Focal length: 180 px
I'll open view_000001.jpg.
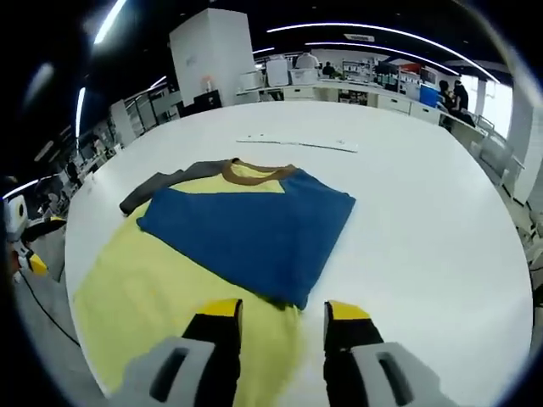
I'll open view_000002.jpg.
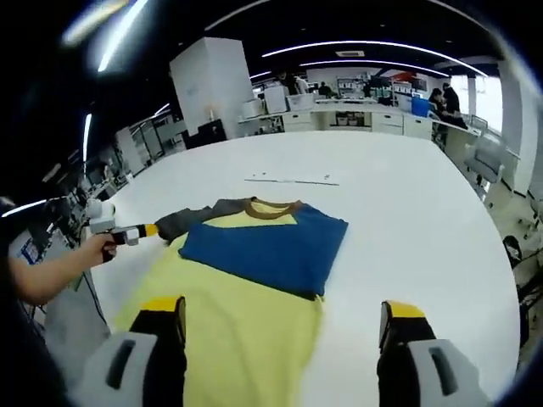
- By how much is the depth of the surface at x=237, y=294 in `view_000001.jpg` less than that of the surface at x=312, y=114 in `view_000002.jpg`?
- 1880 millimetres
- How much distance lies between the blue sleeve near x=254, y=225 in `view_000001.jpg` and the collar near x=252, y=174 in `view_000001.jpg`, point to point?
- 113 millimetres
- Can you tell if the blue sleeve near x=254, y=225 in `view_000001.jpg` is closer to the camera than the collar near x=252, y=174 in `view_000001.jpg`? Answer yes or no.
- Yes
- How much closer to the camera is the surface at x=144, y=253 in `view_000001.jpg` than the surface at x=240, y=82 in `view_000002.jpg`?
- 2196 millimetres
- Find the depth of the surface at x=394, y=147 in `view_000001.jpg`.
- 325 millimetres
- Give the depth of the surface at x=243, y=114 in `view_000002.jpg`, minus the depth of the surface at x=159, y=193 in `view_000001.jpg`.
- 2043 millimetres
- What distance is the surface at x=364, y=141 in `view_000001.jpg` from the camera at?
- 352 millimetres
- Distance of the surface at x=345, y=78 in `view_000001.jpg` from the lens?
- 3541 millimetres
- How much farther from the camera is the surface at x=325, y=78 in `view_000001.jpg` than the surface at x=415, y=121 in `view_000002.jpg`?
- 2212 millimetres
